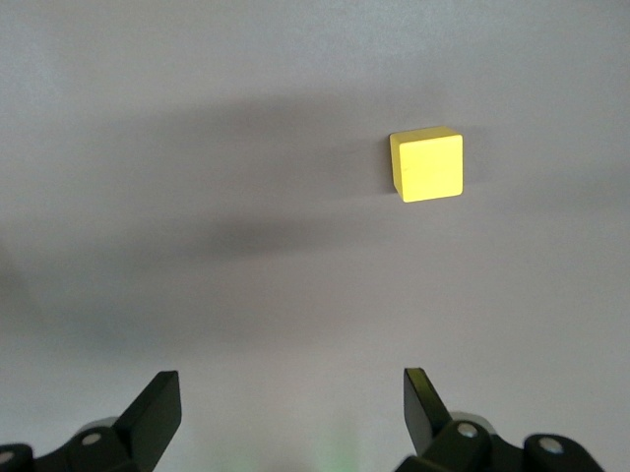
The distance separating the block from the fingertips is 0.210 m.
